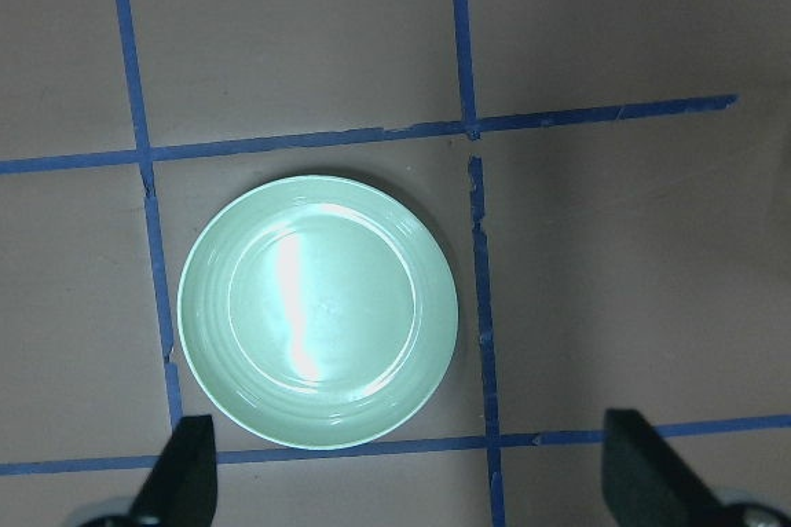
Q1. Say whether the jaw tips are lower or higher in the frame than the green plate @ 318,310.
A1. lower

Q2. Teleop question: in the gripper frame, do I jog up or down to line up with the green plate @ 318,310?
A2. down

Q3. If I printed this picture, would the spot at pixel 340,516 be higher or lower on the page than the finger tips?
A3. lower

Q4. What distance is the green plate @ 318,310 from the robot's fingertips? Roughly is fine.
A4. ~32 cm

